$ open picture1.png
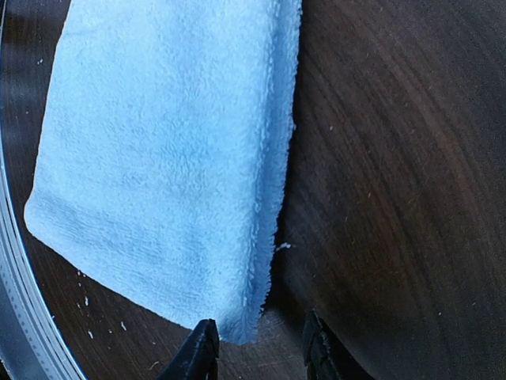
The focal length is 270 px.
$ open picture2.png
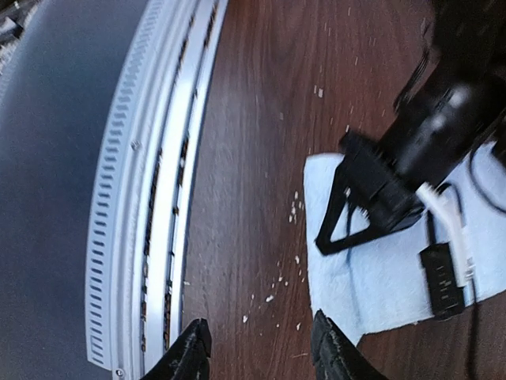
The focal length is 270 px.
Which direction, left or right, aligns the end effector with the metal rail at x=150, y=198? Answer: Hmm, left.
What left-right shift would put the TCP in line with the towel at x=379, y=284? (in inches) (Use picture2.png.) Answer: Estimate: 4.5 inches right.
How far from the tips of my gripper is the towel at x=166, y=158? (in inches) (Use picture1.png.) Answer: I estimate 3.3 inches.
